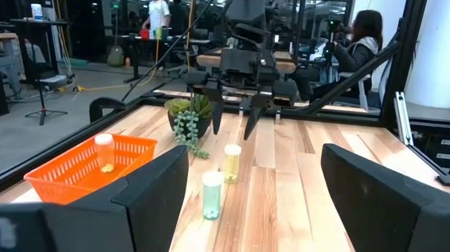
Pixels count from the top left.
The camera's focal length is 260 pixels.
| the orange basket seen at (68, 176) side relative to gripper (left/right) | left |
| the pale pill bottle seen at (233, 149) side relative to gripper (left/right) | left |
| the white cap seen at (103, 139) side relative to gripper (left/right) | left |
| the pale pill bottle seen at (233, 149) ahead of fingertips along the tool axis | 10.9 inches |
| remaining stroke from the gripper tips to the orange basket | 8.9 inches |
